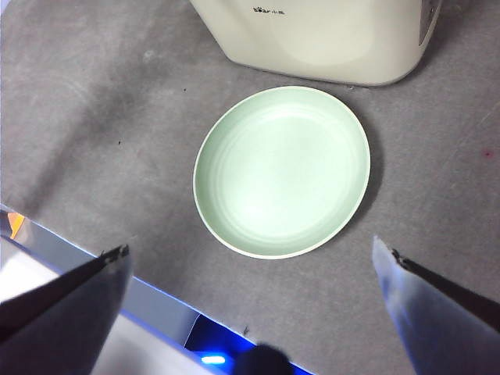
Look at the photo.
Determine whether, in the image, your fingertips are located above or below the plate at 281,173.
Below.
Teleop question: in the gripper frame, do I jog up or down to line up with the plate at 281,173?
Down.
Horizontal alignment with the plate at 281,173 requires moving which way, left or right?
right
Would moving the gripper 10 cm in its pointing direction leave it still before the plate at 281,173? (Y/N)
Y.
